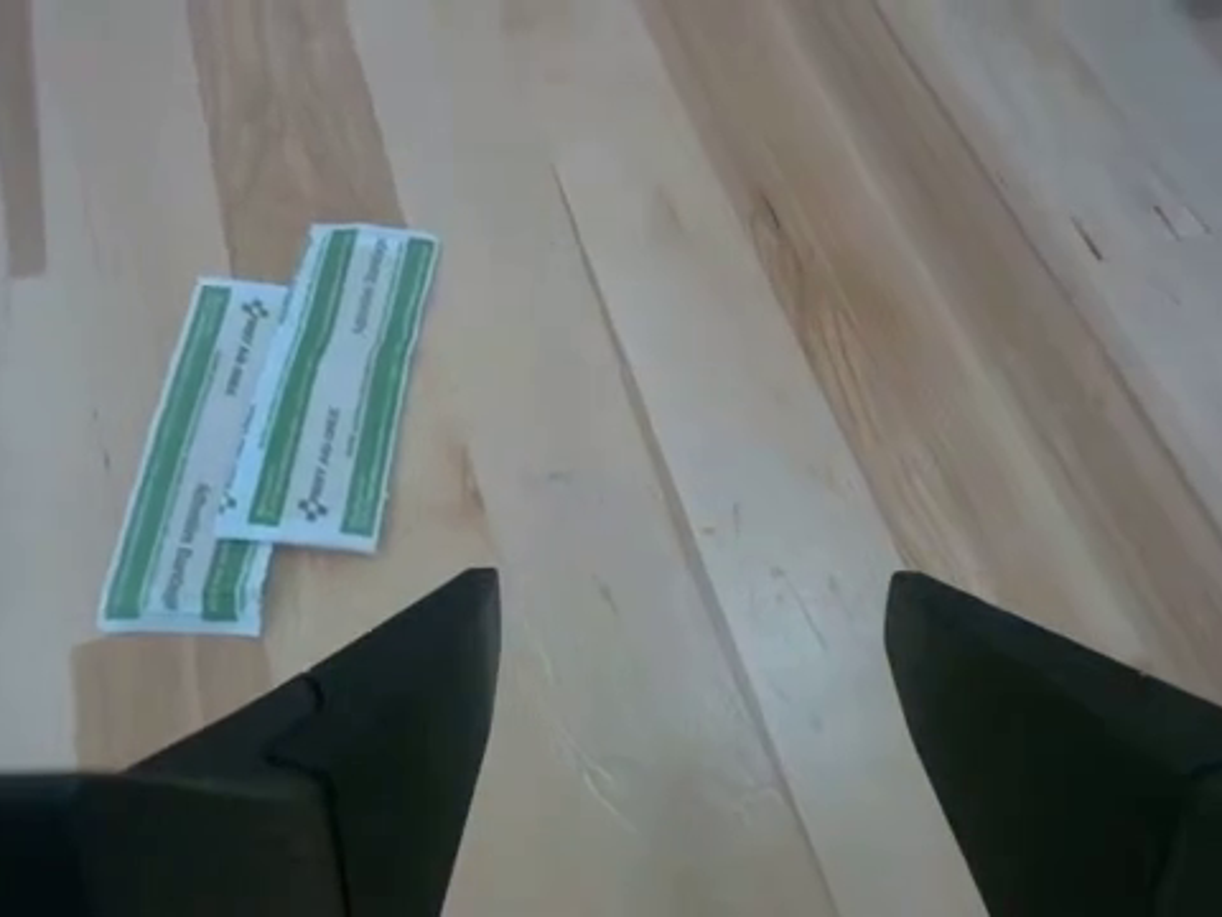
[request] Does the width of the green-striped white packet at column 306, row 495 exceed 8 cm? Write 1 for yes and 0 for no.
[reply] 0
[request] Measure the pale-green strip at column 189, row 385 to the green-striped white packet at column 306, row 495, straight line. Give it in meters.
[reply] 0.043 m
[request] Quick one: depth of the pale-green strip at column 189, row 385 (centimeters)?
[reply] 19.9 cm
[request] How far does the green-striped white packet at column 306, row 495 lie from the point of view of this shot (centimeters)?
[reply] 18.9 cm
